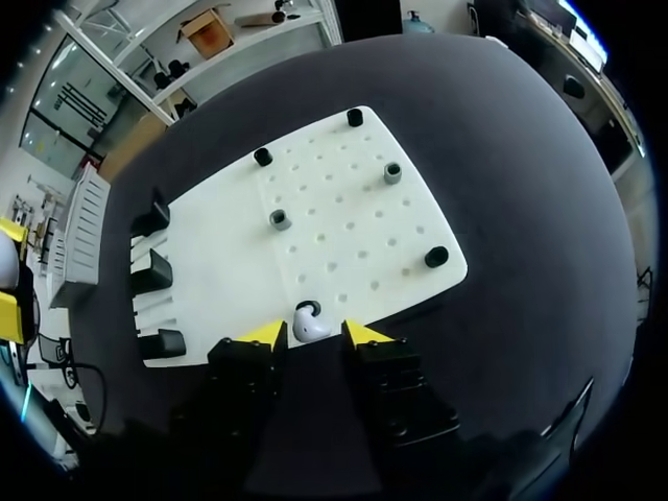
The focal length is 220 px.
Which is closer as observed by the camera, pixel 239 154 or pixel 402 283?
pixel 402 283

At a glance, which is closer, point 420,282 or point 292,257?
point 420,282

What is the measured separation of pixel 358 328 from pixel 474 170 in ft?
0.474

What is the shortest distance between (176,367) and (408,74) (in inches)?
14.83

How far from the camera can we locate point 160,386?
0.144 meters

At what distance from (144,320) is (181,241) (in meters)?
0.099

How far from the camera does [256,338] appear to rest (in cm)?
8.7

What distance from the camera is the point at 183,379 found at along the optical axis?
140 mm

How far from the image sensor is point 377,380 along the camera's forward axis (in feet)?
0.217

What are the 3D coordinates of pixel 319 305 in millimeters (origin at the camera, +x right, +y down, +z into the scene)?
(-1, 37, 129)

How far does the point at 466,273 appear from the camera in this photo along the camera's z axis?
0.116 metres

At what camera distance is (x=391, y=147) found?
14.9 centimetres

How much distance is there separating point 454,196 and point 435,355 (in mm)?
107

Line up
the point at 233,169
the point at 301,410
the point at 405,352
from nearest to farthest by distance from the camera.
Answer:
the point at 405,352 → the point at 301,410 → the point at 233,169

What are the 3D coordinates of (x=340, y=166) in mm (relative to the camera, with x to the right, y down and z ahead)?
(14, -56, 154)

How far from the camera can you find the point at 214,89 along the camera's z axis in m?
1.318

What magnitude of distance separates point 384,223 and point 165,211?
19.6 centimetres

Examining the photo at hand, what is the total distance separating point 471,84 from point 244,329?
0.331 metres

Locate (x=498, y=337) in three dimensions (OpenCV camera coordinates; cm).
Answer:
(11.8, 6.3, 10.1)

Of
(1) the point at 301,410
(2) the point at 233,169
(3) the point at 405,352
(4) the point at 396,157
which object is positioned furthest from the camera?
(2) the point at 233,169

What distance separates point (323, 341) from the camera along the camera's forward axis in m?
0.128

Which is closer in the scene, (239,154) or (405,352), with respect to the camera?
(405,352)

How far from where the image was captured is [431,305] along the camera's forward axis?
0.392 feet
